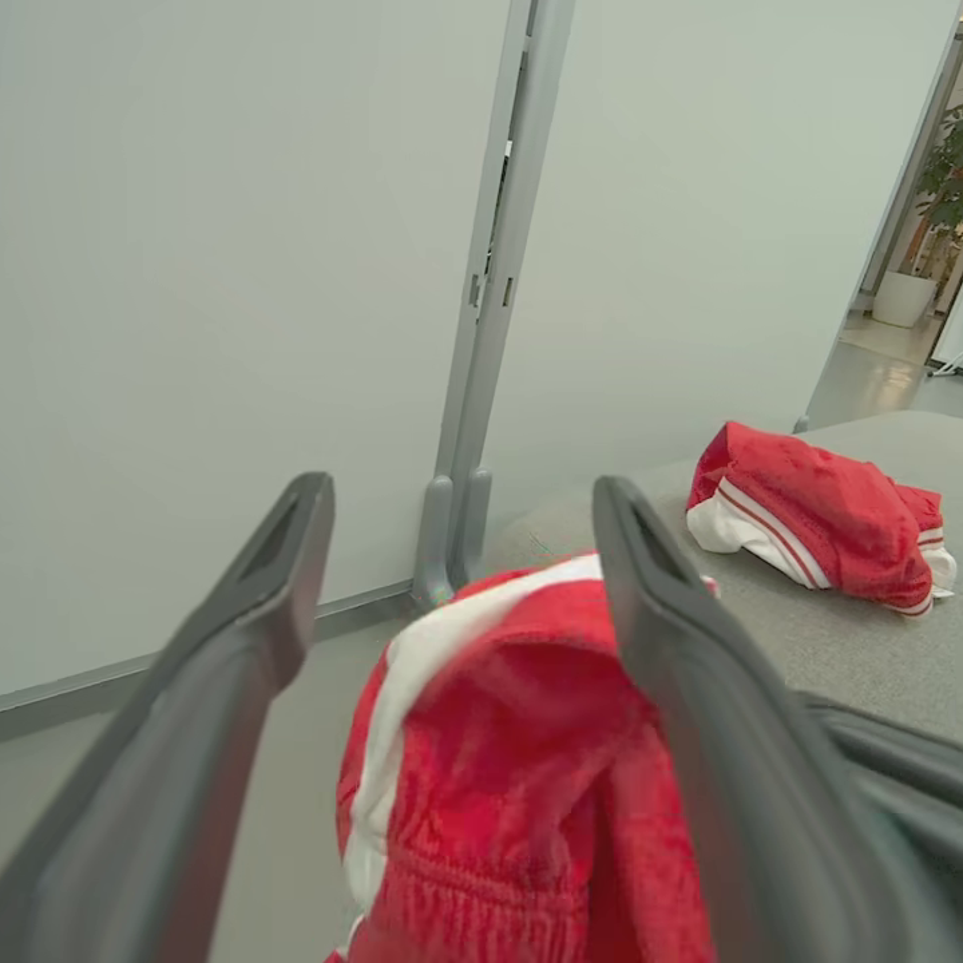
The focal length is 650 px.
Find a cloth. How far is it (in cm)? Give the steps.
Position in the image: (791, 503)
Edge pixels: (804, 584), (850, 459)
Size in pixels = √((850 − 804)² + (584 − 459)²) = 133 px
Actual size ≈ 9.6 cm
Distance = focal length × actual size / size in pixels = 650 × 9.6 / 133 = 46.9 cm
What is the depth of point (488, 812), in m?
0.114
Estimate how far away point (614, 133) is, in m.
0.790
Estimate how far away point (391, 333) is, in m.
0.719
